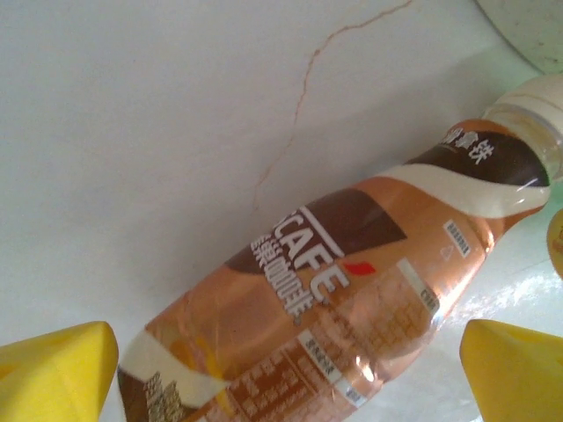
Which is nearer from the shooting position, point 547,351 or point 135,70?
point 547,351

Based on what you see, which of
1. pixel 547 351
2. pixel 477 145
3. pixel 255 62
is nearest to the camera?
pixel 547 351

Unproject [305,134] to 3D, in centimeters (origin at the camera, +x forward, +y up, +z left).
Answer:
(13.2, 2.9, -0.9)

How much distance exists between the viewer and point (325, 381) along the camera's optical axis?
0.265 ft

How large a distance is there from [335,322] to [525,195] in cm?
6.6

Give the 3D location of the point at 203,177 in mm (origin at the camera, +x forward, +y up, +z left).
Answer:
(136, 13, 31)

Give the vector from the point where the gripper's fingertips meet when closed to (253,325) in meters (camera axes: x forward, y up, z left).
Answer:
(-0.010, 0.007, 0.008)

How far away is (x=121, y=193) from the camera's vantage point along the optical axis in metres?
0.138

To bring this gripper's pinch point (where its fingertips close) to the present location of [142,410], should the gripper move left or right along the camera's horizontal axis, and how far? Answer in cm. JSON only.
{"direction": "left", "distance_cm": 3.6}

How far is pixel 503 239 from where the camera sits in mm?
137

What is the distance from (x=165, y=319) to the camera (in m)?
0.093

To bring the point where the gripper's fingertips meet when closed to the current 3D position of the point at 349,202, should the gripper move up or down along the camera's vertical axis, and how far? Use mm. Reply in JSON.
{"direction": "up", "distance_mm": 37}

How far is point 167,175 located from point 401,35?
102 millimetres

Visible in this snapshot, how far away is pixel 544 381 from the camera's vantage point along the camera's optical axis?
65 mm

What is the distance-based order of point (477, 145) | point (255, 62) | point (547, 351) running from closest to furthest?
point (547, 351)
point (477, 145)
point (255, 62)

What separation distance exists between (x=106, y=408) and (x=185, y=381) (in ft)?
0.334

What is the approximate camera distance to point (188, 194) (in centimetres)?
13.7

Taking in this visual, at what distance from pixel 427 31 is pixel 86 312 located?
0.576ft

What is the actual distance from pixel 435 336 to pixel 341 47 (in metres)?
0.122

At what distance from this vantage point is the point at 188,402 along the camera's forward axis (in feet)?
0.264

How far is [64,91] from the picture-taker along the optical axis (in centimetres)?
13.2

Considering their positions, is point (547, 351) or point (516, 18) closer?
point (547, 351)

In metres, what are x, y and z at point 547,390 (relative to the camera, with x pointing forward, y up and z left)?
(0.064, -0.034, -0.050)

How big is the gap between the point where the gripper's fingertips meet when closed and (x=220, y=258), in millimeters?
56

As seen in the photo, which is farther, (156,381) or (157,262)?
(157,262)

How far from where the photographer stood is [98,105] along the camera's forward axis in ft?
0.434
